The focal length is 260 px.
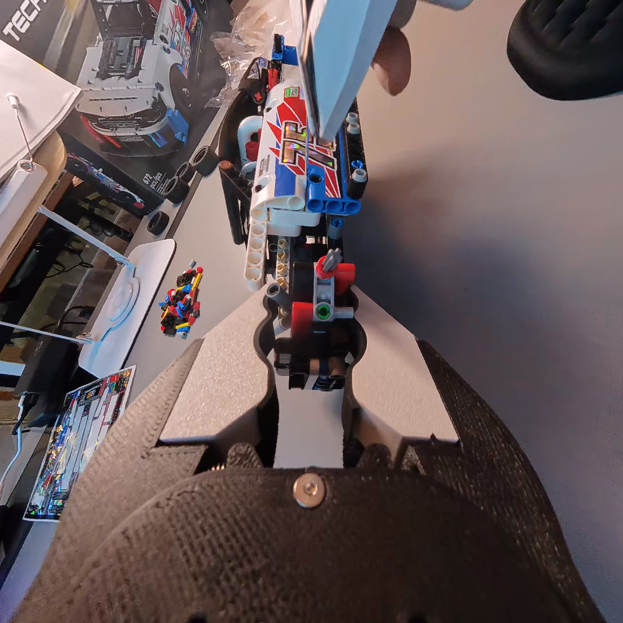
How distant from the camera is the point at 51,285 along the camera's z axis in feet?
10.86

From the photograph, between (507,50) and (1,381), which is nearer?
(507,50)

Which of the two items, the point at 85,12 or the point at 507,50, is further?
the point at 85,12

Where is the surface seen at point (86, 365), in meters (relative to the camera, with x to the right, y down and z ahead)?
(-0.352, 0.084, 0.408)

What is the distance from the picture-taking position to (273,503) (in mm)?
48

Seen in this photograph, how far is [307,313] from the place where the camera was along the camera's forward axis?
0.10m

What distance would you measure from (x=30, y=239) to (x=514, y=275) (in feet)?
5.84

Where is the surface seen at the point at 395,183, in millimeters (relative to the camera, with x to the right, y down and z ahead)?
(70, -107, 219)

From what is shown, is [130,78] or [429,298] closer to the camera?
[429,298]

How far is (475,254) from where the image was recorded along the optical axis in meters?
0.16

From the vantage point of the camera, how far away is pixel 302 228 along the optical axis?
0.403 feet

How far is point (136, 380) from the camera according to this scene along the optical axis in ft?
1.06

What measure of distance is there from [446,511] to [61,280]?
4.56 m

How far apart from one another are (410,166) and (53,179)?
0.41 meters

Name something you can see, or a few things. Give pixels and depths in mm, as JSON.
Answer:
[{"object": "grey worktop", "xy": [488, 304], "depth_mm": 151}]

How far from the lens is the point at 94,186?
0.47 metres

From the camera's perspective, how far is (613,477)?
0.10 m
